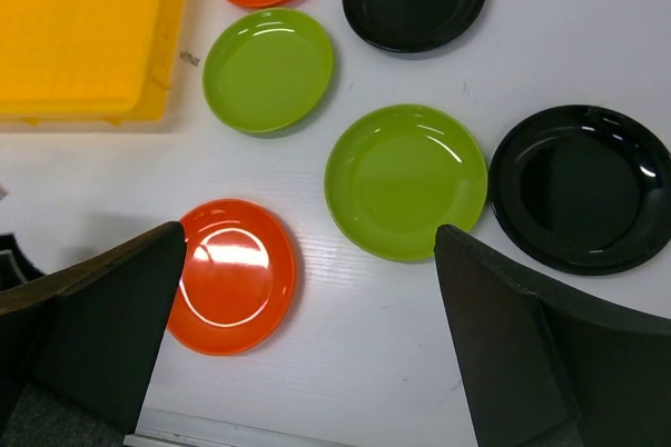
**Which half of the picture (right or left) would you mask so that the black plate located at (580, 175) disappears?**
right

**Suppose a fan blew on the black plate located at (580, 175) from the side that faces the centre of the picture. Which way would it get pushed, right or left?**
right

